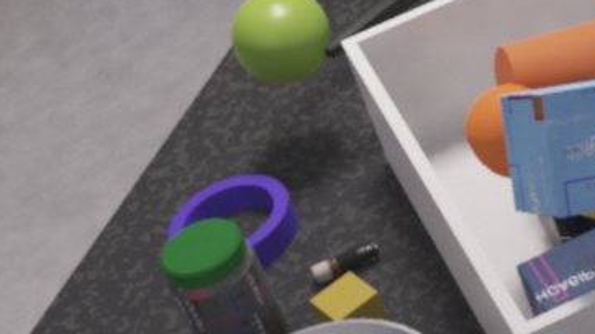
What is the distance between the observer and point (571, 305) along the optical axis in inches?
34.12

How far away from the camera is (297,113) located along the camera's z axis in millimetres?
1343

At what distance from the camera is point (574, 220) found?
1.022 m

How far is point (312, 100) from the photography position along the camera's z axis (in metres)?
1.351

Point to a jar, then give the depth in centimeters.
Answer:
(223, 293), 103.7 centimeters
